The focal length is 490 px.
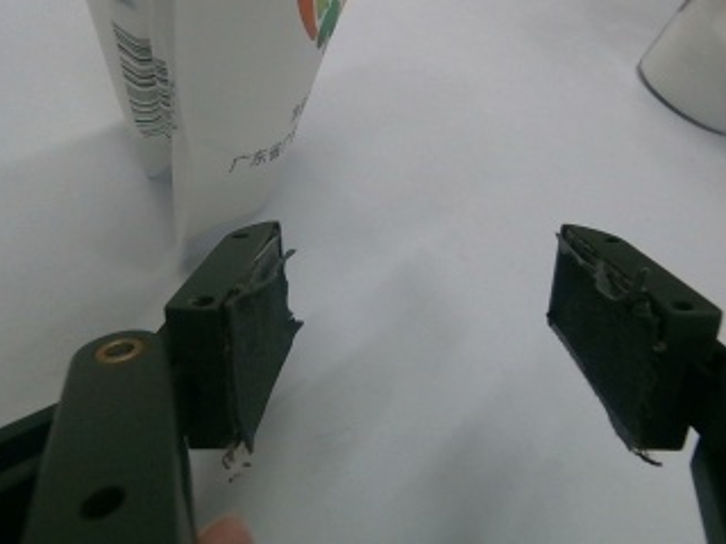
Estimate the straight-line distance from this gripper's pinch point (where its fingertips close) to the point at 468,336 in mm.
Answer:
37

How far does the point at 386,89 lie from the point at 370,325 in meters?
0.12

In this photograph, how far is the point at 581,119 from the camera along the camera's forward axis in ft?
0.79

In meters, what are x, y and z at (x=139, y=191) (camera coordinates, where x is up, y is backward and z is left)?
(0.023, -0.141, 0.062)

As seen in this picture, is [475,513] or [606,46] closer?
[475,513]

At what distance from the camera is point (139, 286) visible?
4.84 inches

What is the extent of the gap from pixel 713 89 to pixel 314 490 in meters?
0.29

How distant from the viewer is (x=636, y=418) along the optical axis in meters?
0.08

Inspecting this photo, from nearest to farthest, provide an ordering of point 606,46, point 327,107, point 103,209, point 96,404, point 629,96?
point 96,404
point 103,209
point 327,107
point 629,96
point 606,46

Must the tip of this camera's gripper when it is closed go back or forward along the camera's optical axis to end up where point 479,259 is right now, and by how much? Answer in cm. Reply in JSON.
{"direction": "forward", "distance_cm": 5.0}

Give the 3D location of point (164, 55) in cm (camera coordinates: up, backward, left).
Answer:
(4.0, -9.3, 3.7)

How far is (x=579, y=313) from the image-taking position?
96 mm

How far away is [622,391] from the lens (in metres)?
0.08

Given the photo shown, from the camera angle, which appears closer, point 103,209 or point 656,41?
point 103,209

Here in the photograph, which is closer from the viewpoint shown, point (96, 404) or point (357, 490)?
point (96, 404)

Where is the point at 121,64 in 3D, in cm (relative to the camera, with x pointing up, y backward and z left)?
(4.7, -11.3, 5.4)

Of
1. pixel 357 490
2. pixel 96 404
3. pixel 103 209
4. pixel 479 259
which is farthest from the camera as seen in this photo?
pixel 479 259

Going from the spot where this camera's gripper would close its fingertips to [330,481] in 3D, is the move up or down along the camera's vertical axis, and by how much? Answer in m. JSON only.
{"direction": "down", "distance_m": 0.044}

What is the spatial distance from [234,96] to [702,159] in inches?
10.07

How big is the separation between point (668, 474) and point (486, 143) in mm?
135

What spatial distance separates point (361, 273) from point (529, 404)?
0.195 ft

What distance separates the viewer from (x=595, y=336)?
0.298ft

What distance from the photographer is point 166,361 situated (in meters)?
0.07

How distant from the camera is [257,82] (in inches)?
4.27

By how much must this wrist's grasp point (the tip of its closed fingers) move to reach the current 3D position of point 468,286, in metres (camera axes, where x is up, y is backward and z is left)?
(-0.002, -0.041, -0.017)

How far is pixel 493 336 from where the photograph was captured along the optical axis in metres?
0.14

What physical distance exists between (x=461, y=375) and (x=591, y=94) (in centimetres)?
20.4
